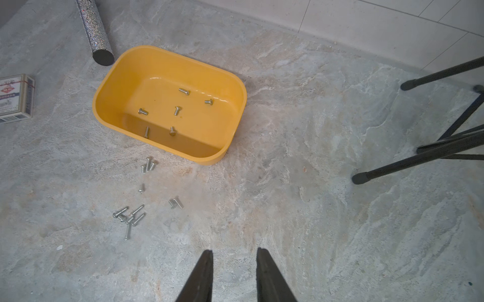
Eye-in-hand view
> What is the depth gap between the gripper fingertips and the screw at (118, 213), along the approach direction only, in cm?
16.3 cm.
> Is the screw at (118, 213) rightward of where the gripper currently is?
No.
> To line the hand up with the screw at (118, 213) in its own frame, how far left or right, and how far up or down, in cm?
20.6 cm left, 12.3 cm down.
